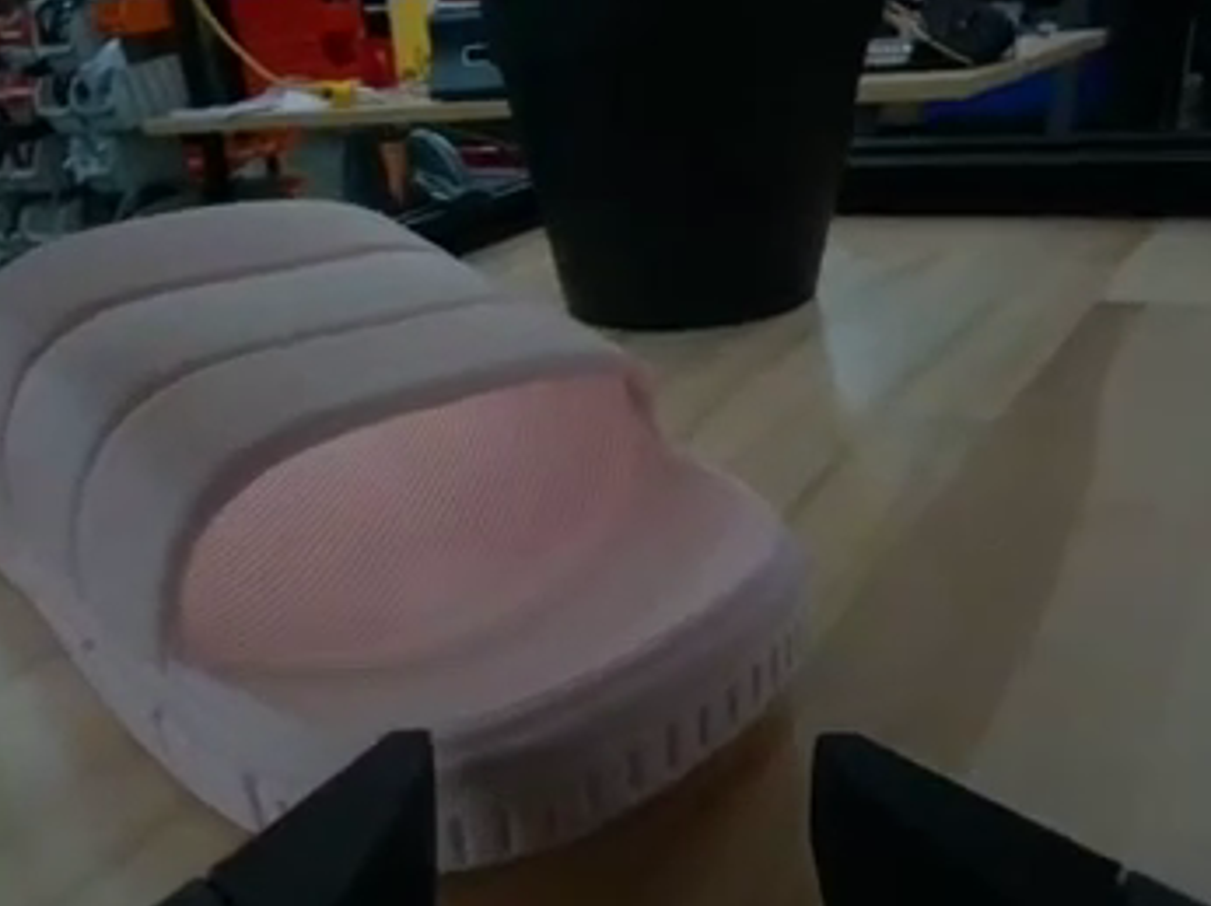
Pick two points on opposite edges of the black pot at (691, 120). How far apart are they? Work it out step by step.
Physical span ≈ 9.9 cm
Edges: (519, 146), (848, 146)
Span in the image = 848 − 519 = 329 px
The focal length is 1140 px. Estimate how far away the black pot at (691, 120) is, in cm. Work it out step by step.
Depth = focal length × physical span / span in the image = 1140 × 9.9 / 329 = 34.3 cm
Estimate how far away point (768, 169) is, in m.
0.33
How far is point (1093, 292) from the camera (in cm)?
34.2
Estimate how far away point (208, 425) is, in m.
0.14
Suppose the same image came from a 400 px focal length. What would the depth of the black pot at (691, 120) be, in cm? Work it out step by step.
Depth = focal length × physical span / span in the image = 400 × 9.9 / 329 = 12.0 cm
